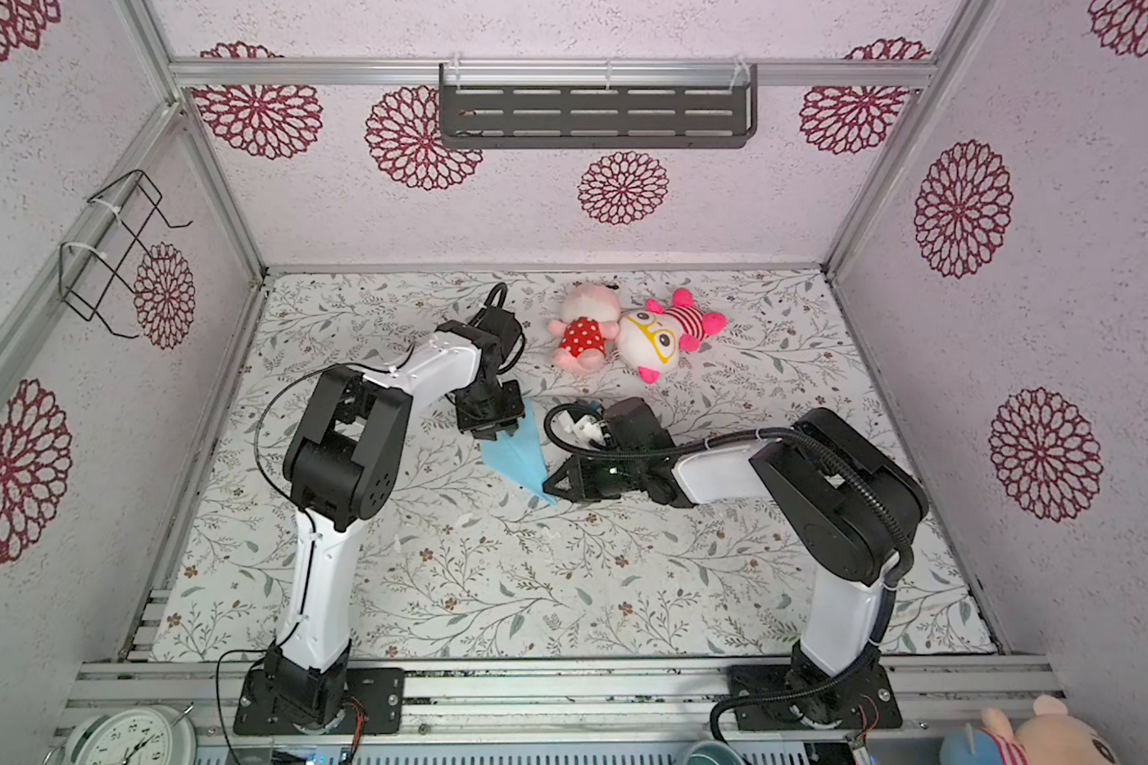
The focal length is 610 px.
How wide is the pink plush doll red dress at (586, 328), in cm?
10.6
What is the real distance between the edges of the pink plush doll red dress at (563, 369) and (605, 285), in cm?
17.5
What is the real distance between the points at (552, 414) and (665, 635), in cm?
32.6
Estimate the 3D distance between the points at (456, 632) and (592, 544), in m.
0.223
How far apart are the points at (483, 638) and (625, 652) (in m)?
0.186
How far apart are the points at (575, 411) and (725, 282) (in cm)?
50.5
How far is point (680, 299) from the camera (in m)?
1.116
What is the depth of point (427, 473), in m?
0.956
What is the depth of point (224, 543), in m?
0.886
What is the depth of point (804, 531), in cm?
53.7
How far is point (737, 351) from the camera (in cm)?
111.1
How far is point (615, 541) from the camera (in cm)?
88.8
